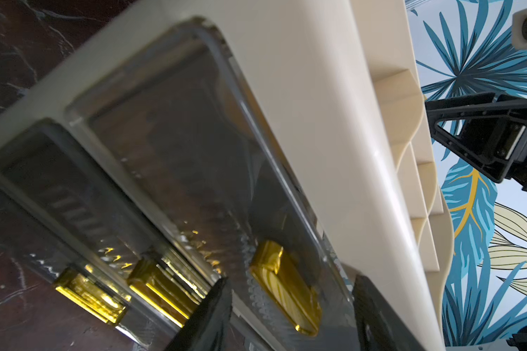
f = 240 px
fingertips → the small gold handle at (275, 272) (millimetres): 9
